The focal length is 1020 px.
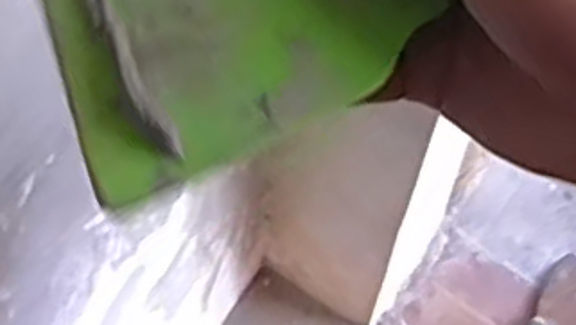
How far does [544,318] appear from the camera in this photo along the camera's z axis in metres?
1.208

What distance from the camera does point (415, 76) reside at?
0.296 metres

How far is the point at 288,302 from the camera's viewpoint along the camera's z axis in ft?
3.965

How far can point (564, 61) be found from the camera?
10.03 inches

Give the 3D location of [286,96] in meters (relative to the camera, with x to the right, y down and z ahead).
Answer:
(0.000, -0.017, 0.264)

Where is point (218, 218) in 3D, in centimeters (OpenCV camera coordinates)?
(-6.5, 5.1, 95.6)

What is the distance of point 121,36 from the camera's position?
0.256 metres

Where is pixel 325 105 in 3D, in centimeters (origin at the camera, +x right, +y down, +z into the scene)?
(1.0, -1.5, 26.9)

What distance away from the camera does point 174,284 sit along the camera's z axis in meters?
0.924

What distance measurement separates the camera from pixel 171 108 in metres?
0.257

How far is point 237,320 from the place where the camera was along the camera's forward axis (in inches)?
46.85

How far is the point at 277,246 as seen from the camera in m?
1.167
